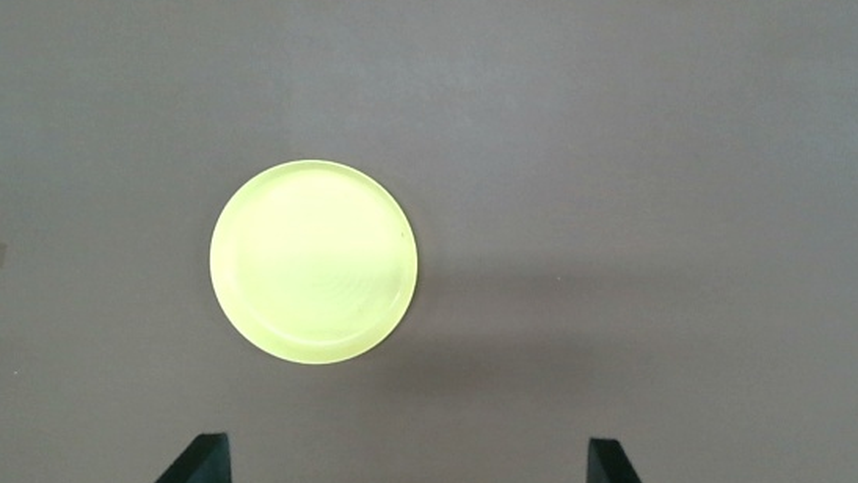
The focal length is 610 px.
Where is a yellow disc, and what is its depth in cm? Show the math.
Pixel: (312, 246)
Edges: (210, 261), (416, 261)
Size in pixels = 416 - 210 = 206 px
Real size ≈ 18.5 cm
Distance = focal length * real size / size in pixels = 610 * 18.5 / 206 = 54.8 cm
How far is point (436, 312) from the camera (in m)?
0.566
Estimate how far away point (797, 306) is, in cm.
56.9
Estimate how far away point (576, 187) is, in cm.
55.7
